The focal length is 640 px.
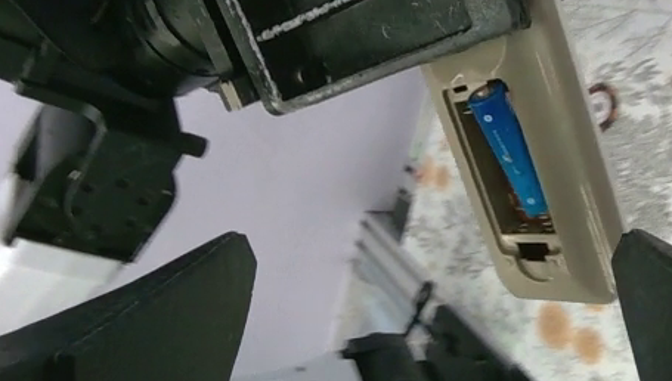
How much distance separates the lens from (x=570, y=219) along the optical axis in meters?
0.175

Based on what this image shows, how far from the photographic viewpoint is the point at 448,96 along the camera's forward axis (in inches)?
7.37

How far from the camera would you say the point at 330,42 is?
0.191 m

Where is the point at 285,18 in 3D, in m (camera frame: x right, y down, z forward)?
(-0.014, -0.052, 0.195)

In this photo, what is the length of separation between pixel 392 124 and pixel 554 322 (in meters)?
0.368

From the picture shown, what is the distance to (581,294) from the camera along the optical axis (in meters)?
0.182

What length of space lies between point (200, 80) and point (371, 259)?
22.74 inches

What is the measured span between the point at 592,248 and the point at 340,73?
0.298 ft

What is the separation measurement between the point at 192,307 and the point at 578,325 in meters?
0.449

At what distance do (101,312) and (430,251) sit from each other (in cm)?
61.9

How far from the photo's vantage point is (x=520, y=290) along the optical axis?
0.198m

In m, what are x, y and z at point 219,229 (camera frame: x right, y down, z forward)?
(-0.134, 0.045, 0.789)

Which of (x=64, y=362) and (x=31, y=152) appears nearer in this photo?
(x=64, y=362)

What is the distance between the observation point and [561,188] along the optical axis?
17.3 centimetres

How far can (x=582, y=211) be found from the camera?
0.172 metres

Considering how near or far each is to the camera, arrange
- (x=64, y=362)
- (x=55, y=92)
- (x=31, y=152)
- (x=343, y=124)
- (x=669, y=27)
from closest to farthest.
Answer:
(x=64, y=362) → (x=55, y=92) → (x=31, y=152) → (x=669, y=27) → (x=343, y=124)

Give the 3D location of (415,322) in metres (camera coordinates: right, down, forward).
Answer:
(0.088, 0.143, 0.696)

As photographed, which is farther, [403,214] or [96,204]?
[403,214]

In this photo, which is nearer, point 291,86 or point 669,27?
point 291,86

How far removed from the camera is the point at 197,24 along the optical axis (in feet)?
0.691

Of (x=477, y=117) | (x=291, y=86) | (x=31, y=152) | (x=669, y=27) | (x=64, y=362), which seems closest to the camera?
(x=64, y=362)

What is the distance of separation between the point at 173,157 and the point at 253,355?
0.631 metres

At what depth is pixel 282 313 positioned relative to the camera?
87.4 centimetres
